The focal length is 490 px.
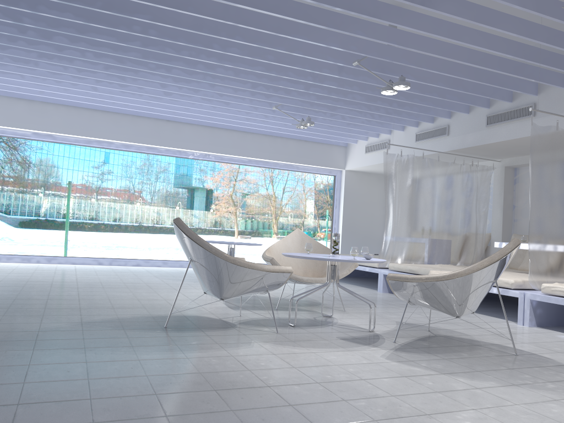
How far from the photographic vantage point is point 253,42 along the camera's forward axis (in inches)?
181

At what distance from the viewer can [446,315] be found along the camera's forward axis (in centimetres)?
474

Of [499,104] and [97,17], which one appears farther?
[499,104]

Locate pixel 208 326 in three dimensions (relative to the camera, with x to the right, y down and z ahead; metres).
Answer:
(-0.52, 0.82, 3.47)

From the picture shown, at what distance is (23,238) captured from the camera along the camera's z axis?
8827 mm

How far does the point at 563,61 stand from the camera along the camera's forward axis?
4.77 metres

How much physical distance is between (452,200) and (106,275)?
4.84 meters

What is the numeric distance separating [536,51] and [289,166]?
511cm

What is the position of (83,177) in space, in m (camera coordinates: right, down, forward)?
(-3.76, -0.65, 9.24)

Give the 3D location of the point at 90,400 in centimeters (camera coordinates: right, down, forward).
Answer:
(-74, 73, 189)

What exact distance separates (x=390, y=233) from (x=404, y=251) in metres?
0.34

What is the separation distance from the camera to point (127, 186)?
9.56m

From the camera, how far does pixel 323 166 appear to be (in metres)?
9.29

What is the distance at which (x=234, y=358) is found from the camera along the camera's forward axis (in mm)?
2650

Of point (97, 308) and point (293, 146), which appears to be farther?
point (293, 146)

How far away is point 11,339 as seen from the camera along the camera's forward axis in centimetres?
275

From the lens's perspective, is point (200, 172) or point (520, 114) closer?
point (520, 114)

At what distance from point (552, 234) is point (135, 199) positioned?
7.43 metres

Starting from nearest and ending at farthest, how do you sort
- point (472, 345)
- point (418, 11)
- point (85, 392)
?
point (85, 392) < point (472, 345) < point (418, 11)

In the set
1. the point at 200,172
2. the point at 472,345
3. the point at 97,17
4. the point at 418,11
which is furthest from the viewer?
the point at 200,172

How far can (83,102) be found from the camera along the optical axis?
7264mm

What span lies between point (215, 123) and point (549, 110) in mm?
5111

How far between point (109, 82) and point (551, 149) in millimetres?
5249
